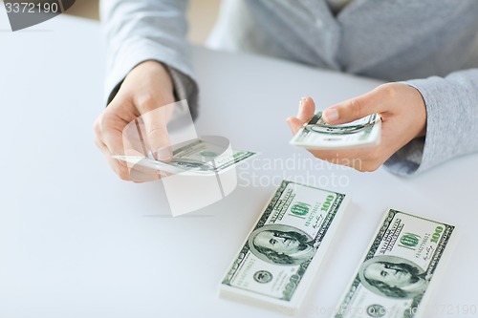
What's the z-distance of the hundred dollar bill at (193, 159) from the camera?
A. 446.5 cm B. 101.4 cm C. 212.8 cm
B
What does the bundle of hundred dollar bill at (285, 247) measure across?
A. 7.3 cm B. 3.8 cm
A
Need the hundred dollar bill at (193, 159)'s length.
A. 14.9 cm B. 31.1 cm
A
Tell me the distance between the camera and the bundle of hundred dollar bill at (285, 247).
A. 47.7 cm B. 93.7 cm
B
